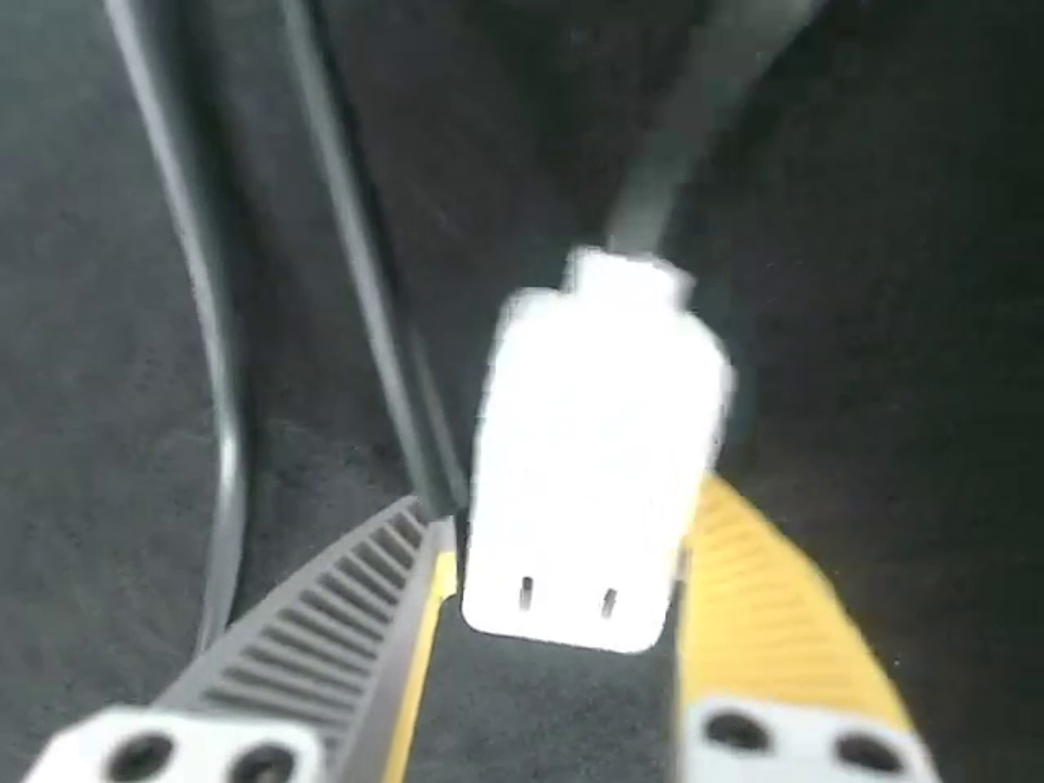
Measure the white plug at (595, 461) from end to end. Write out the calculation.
Actual size ≈ 5.4 cm
Opposite edges: (564, 643), (630, 257)
Size in the image = √((630 − 564)² + (643 − 257)²) = 392 px
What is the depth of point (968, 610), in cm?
12.8
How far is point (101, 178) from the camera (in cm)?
10.3
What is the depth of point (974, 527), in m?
0.122
